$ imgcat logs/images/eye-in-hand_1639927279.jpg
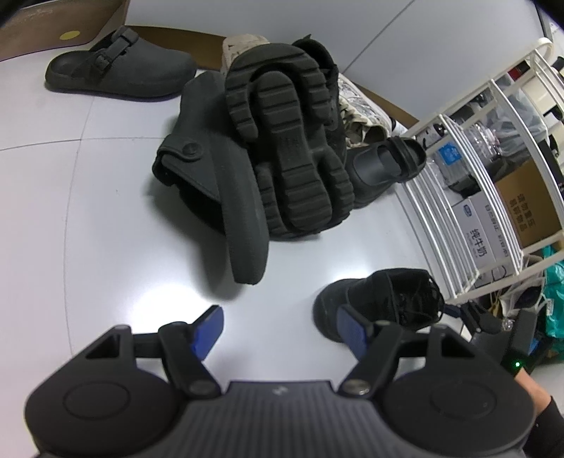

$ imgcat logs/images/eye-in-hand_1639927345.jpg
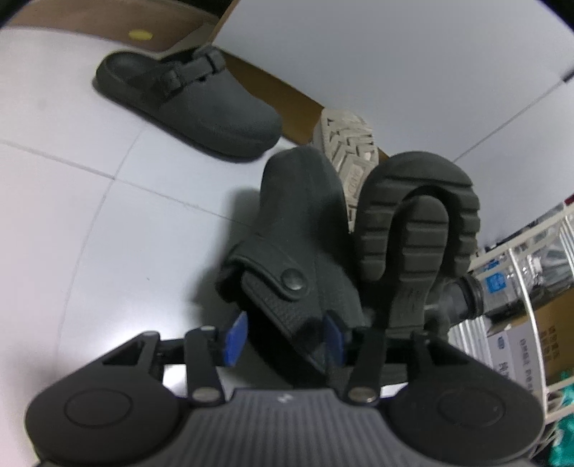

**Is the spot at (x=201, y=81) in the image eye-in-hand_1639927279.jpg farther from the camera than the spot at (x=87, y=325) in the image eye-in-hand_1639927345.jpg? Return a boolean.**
true

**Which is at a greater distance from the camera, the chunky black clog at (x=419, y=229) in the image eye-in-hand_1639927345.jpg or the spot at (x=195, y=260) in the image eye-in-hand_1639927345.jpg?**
spot at (x=195, y=260) in the image eye-in-hand_1639927345.jpg

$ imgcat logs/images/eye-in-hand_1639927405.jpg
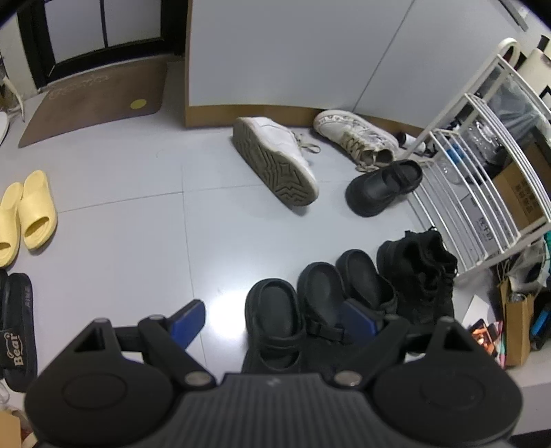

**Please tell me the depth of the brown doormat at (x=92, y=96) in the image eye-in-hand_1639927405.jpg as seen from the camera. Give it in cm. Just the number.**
62.1

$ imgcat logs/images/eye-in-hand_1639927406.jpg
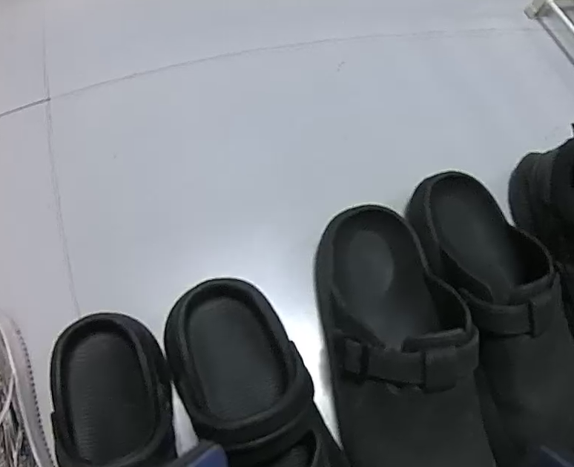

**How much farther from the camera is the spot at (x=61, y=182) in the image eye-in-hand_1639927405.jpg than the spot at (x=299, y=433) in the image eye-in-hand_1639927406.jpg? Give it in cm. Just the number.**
12.5

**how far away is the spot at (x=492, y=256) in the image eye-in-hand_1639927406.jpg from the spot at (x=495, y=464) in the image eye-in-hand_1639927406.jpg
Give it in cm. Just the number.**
19.2

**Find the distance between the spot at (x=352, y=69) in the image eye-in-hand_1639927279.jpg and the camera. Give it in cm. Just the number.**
49.3

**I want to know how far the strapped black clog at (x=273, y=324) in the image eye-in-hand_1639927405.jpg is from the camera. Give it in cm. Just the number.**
42.3

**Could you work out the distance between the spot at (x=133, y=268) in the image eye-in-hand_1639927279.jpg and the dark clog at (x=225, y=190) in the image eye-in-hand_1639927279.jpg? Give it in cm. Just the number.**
13.9

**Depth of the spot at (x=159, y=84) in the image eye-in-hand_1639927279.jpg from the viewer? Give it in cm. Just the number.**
32.5

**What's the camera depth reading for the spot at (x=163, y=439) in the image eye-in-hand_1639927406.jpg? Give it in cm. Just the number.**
33.2

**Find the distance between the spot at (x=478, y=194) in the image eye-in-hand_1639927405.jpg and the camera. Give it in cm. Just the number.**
68.4

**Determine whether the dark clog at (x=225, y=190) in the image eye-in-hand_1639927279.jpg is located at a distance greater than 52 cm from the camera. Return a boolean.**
false

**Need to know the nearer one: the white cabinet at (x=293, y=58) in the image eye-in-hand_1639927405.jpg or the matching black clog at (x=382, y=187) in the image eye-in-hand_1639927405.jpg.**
white cabinet

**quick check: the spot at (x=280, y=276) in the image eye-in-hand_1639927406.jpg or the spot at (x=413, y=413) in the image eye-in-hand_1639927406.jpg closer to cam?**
spot at (x=413, y=413) in the image eye-in-hand_1639927406.jpg

